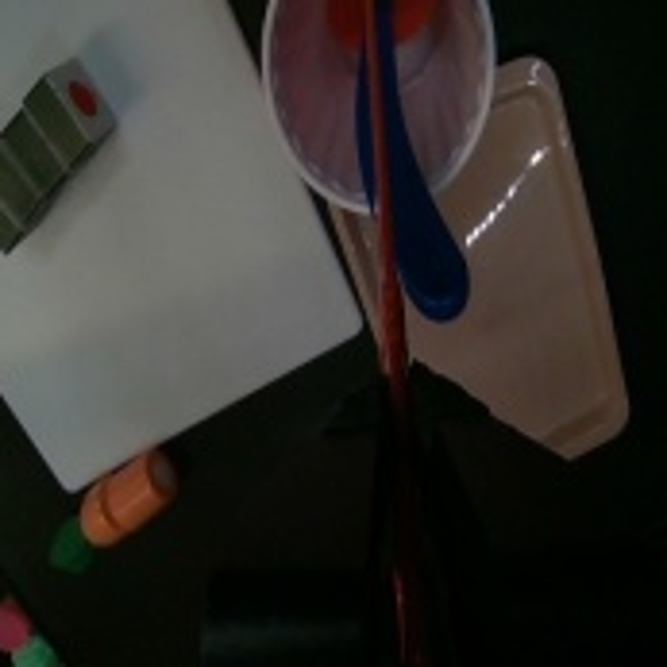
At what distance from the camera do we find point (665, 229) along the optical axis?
0.382 meters

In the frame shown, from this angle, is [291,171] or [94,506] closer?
[291,171]

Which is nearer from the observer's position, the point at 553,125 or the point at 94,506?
the point at 553,125

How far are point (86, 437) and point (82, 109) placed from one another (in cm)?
20.9

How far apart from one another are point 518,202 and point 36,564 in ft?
1.554

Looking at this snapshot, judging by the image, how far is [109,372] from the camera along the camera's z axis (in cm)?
46.8

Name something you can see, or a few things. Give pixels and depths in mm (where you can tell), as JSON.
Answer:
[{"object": "pink tray", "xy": [560, 283], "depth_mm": 403}, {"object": "blue knife", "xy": [422, 229], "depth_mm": 256}, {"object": "dark green sushi roll", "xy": [36, 160], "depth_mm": 369}, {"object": "red knife", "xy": [387, 267]}]

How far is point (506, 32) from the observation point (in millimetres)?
353

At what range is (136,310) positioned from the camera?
0.446m

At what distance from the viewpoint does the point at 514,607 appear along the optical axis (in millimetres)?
70

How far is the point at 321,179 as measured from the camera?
0.948 ft

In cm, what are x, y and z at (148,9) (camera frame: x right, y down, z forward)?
(-11.2, -14.7, 37.1)

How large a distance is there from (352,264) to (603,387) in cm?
19.5

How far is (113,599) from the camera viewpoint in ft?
1.835

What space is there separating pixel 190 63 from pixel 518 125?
206mm

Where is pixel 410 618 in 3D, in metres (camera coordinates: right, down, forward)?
(0.013, 0.036, 0.101)

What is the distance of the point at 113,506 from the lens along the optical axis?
47.3 cm

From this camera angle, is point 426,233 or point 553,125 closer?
point 426,233
